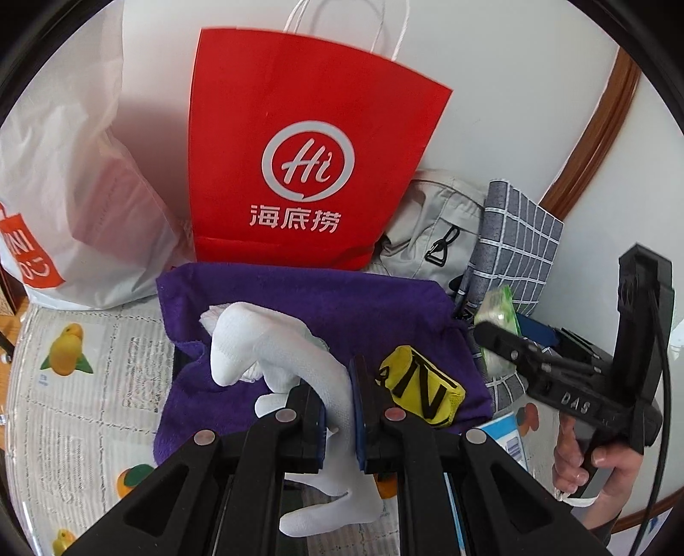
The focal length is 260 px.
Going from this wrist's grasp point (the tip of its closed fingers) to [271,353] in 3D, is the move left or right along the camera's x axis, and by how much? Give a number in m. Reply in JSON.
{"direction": "left", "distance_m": 0.024}

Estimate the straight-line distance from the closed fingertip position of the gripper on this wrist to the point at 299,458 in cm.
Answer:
7.0

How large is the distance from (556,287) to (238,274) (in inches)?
27.68

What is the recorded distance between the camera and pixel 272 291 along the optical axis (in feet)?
0.96

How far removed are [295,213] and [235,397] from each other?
190 millimetres

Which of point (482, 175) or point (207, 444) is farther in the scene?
point (482, 175)

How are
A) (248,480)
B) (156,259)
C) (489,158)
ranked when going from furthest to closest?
(489,158)
(156,259)
(248,480)

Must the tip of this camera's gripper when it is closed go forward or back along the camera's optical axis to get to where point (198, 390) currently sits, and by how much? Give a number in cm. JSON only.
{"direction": "forward", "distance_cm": 5.8}

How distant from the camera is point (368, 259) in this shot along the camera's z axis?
0.35m

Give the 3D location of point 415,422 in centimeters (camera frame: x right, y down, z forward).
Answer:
(2.3, 3.7, 7.0)

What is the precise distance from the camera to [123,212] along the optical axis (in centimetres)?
16.5

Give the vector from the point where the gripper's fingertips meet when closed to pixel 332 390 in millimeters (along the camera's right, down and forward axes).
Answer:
(-2, -1, -40)

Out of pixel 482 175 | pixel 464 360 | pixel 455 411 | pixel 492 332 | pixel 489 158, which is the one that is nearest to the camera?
pixel 492 332

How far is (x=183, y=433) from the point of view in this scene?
0.512 feet

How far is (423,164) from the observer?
37.2 centimetres

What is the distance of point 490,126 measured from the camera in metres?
0.32

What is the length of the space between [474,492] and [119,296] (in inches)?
12.31

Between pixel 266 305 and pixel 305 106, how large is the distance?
0.682 feet

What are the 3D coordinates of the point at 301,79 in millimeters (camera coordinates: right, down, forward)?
(-28, -170, 152)

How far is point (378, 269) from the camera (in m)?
0.41

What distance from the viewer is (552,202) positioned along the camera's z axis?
454 mm

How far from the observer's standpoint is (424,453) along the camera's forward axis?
56 millimetres

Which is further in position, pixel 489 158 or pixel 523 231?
pixel 489 158

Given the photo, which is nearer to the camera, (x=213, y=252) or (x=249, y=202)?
(x=249, y=202)

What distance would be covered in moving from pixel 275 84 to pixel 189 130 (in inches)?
3.26

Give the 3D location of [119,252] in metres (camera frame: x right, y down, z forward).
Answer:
(-0.198, -0.041, 0.174)
